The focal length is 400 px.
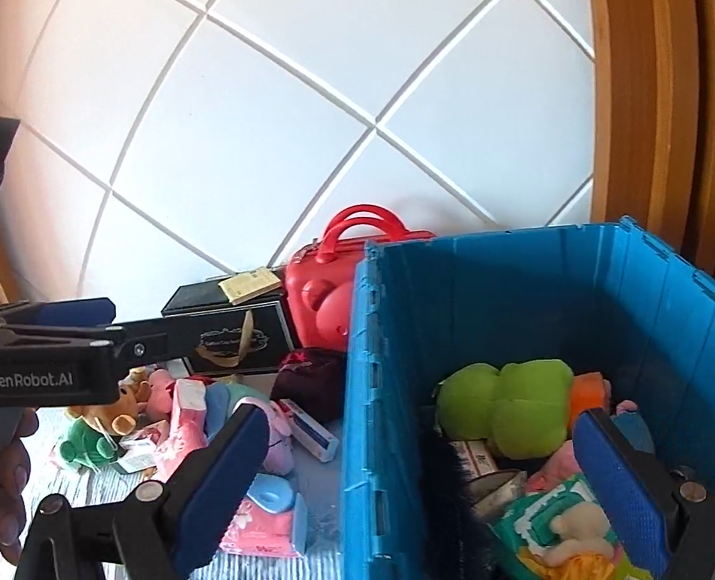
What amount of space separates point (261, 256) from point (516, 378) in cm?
58.1

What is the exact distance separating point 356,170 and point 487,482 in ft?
1.952

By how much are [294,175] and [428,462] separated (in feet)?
1.884

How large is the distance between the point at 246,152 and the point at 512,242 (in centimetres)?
52.6

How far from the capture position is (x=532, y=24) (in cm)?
58.8

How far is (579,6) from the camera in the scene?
555mm

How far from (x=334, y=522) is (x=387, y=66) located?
0.764 meters

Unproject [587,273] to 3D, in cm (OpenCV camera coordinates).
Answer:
(35.9, -2.9, 54.5)

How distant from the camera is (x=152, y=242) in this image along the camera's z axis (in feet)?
2.672

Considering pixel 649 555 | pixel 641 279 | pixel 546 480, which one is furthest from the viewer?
pixel 641 279

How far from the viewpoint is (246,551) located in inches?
17.21

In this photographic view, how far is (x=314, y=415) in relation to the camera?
64.5 cm

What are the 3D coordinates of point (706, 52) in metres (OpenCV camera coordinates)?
(0.675, -0.503, 0.444)

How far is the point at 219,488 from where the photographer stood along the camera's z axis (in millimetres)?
86

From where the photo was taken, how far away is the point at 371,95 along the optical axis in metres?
0.677

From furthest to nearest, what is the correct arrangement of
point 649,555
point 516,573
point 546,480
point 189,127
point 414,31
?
point 189,127
point 414,31
point 546,480
point 516,573
point 649,555

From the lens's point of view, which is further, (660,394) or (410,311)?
(410,311)

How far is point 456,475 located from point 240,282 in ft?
1.785

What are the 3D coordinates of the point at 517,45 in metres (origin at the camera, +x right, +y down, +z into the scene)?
(0.292, -0.483, 0.614)

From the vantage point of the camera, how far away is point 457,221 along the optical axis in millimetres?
797

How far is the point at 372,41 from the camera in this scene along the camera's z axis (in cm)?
62.7

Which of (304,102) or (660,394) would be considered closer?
(660,394)

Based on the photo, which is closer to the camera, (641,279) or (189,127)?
(641,279)
